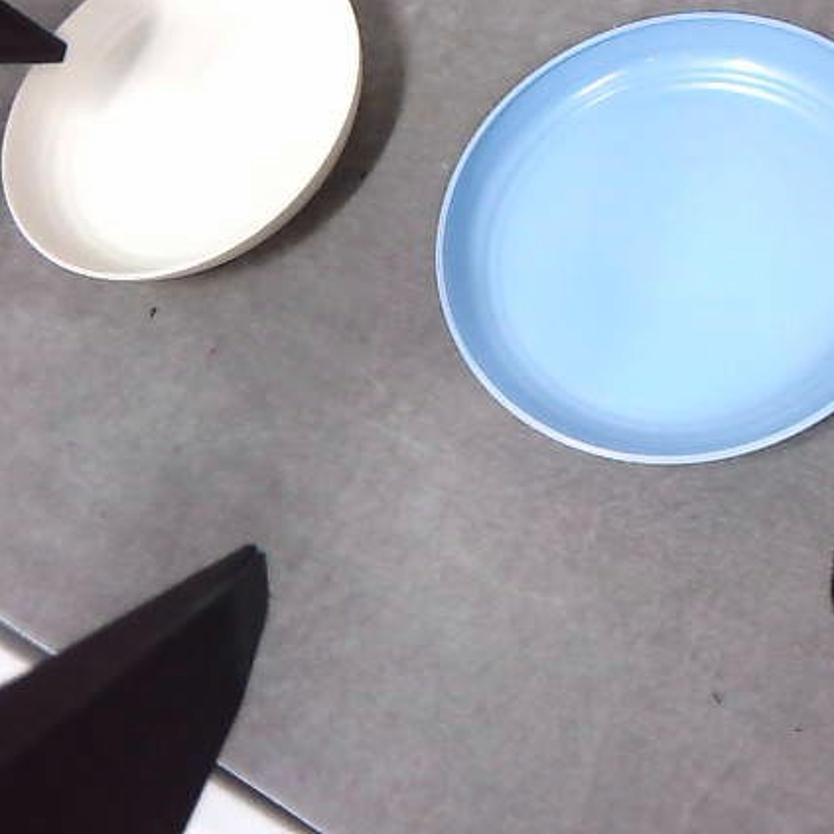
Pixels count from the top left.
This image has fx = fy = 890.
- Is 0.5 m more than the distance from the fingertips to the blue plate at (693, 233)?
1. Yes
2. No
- 1
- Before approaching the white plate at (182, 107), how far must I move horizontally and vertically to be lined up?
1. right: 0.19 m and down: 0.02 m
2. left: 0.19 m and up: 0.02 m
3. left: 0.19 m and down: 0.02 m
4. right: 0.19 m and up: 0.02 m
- 2
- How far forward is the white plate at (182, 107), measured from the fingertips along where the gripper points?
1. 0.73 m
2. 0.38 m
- 2
